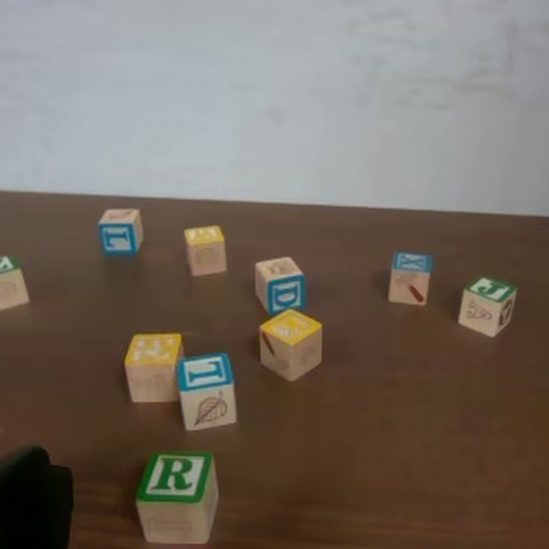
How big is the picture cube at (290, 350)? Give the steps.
Actual span ≈ 4.6 cm
Edges: (290, 310), (290, 380)
Span in pixels = 380 - 310 = 70 px
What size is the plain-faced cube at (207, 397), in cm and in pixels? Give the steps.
Actual span ≈ 4.2 cm
Edges: (203, 355), (210, 427)
Span in pixels = √((210 - 203)² + (427 - 355)²) = 72 px
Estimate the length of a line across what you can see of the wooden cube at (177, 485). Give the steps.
Actual span ≈ 4.1 cm
Edges: (177, 453), (177, 542)
Span in pixels = 542 - 453 = 89 px
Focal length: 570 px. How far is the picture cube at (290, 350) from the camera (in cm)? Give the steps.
Distance from the camera = focal length · actual span / span in pixels = 570 · 4.6 / 70 = 37.5 cm
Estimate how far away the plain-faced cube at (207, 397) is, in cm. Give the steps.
Distance from the camera = focal length · actual span / span in pixels = 570 · 4.2 / 72 = 33.2 cm
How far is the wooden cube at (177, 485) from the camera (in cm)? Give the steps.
Distance from the camera = focal length · actual span / span in pixels = 570 · 4.1 / 89 = 26.3 cm
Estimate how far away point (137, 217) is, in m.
0.515
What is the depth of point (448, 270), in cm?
51.1
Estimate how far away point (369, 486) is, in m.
0.302
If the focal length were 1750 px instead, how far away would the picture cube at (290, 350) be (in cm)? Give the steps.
Distance from the camera = focal length · actual span / span in pixels = 1750 · 4.6 / 70 = 115.0 cm
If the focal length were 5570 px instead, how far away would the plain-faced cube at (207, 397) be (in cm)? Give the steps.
Distance from the camera = focal length · actual span / span in pixels = 5570 · 4.2 / 72 = 324.9 cm
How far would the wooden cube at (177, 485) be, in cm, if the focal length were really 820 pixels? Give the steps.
Distance from the camera = focal length · actual span / span in pixels = 820 · 4.1 / 89 = 37.8 cm
